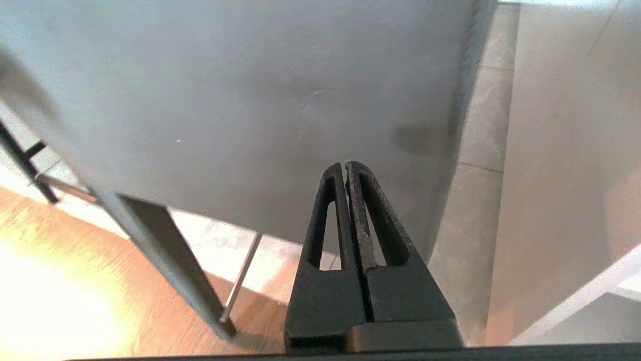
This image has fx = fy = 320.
Measured from the camera, the point at 509,75 is 51.4 inches away.
Between the point at 492,144 and the point at 521,280, the one more in the foreground is the point at 521,280.
From the look of it, the point at 148,328 is 30.4 inches from the camera.
From the lens, the point at 158,250 is about 17.6 inches away.
From the point at 492,144 to the point at 509,75 it is 16.7 inches.
From where the picture was taken, the point at 511,67 is about 52.8 inches away.
The camera sees the point at 474,217 at a depth of 35.4 inches.
